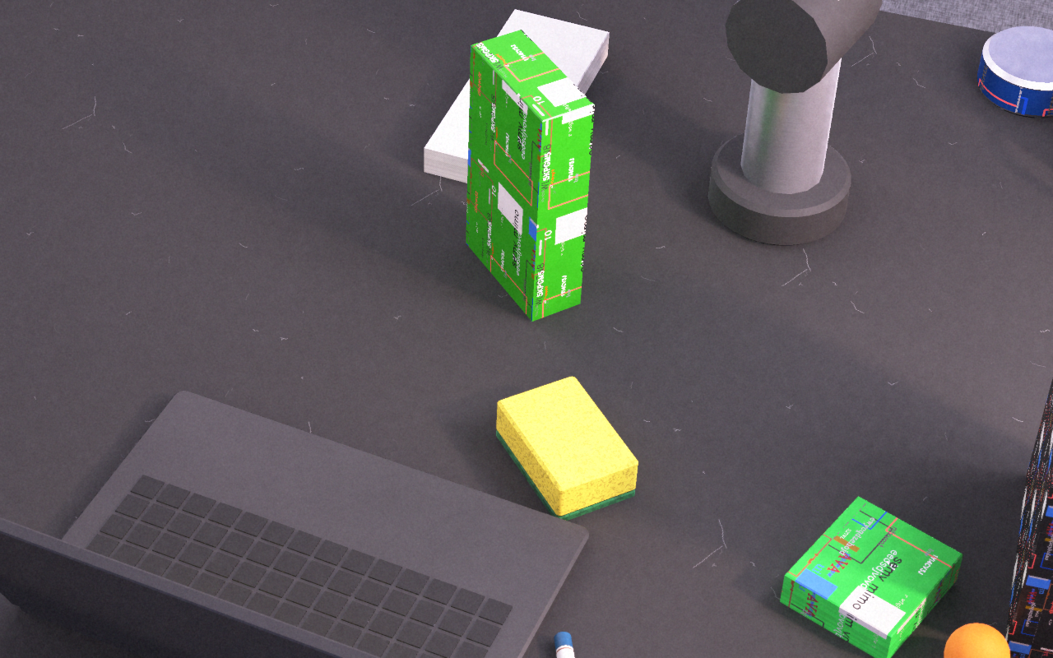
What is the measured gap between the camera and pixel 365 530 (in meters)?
1.45

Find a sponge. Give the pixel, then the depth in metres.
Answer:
[566, 449], 1.475 metres

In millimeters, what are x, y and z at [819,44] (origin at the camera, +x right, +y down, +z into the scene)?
(201, -196, 1552)

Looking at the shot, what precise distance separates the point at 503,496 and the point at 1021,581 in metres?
0.34

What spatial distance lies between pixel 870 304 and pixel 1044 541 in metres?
0.34

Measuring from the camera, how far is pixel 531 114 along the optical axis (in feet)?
4.92

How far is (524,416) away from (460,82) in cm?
41.4

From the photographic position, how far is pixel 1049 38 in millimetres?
1831

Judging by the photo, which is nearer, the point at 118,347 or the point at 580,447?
the point at 580,447

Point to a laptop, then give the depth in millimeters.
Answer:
(289, 551), 1430 millimeters

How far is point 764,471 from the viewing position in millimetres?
1513

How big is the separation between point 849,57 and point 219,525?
2.345 ft

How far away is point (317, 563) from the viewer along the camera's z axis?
4.668 feet

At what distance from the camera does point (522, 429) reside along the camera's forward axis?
1.49 metres

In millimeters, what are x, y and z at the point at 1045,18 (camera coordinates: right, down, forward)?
(803, -481, 3498)

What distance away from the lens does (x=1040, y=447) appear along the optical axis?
1.45 metres

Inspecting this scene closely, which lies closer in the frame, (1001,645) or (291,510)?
(1001,645)

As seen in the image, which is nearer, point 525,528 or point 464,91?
point 525,528

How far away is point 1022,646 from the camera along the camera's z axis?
139.6 cm
